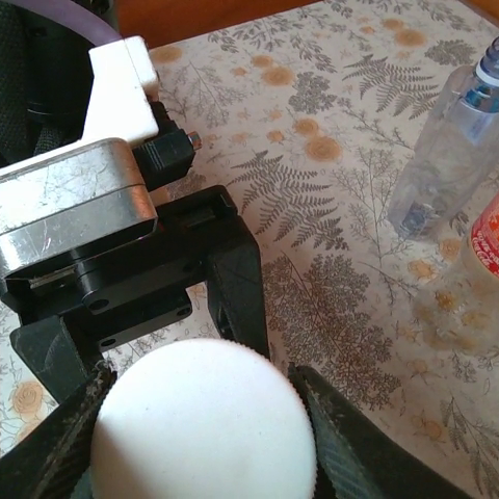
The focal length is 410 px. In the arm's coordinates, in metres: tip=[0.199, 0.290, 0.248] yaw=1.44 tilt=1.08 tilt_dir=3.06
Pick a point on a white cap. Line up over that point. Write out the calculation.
White cap: at (203, 410)
Going straight down, the gripper lands at: (200, 388)
Offset right in the picture ≈ 0.002 m
Offset up in the picture ≈ -0.011 m
Picture right, in the arm's axes = (cos(yaw), sin(yaw)) = (cos(1.44), sin(1.44)) = (0.130, 0.991)
Picture up, in the arm's axes = (-sin(yaw), cos(yaw)) = (-0.991, 0.130)
Move = offset right × picture right + offset up × picture up = 0.002 × (0.130, 0.991) + (-0.011) × (-0.991, 0.130) = (0.011, 0.001) m
New position = tip + move = (0.199, 0.290) + (0.011, 0.001) = (0.210, 0.291) m
Distance to move = √(0.011² + 0.001²) = 0.011 m
Lined up before the move (within 0.02 m)? 0.011 < 0.02, so yes
